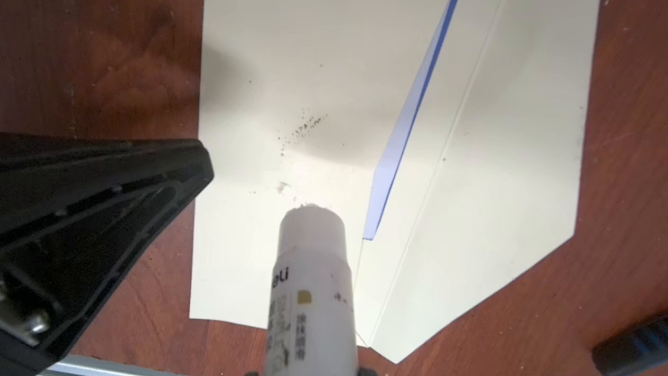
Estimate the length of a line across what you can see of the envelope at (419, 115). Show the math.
Actual size ~ 16.6 cm
Edges: (200, 105), (582, 123)
Size in the image = sqrt((582 - 200)**2 + (123 - 105)**2) = 382 px
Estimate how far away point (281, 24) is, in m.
0.140
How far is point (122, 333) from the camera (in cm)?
22.4
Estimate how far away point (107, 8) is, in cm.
14.0
